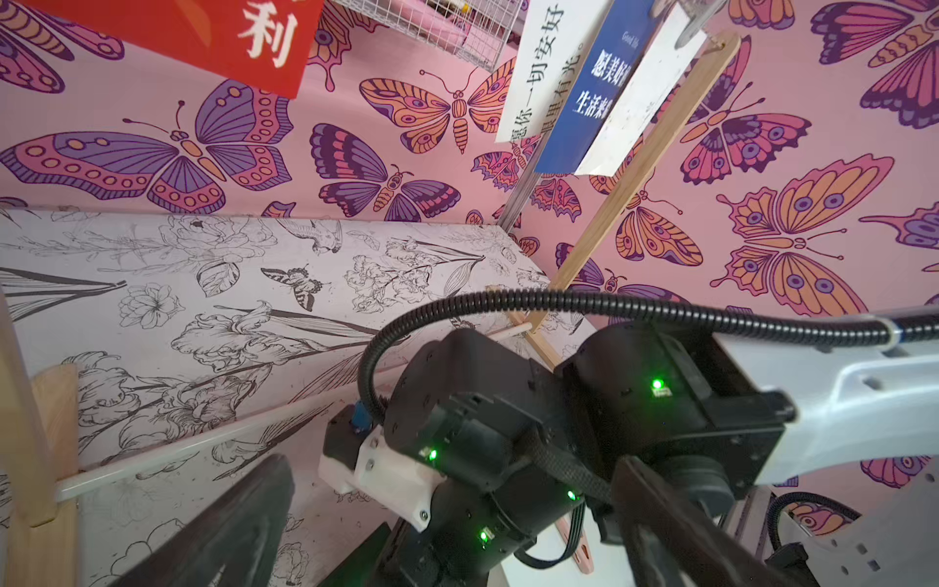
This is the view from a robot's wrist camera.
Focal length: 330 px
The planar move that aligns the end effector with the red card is 82mm left and 111mm up.
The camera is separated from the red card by 130mm.
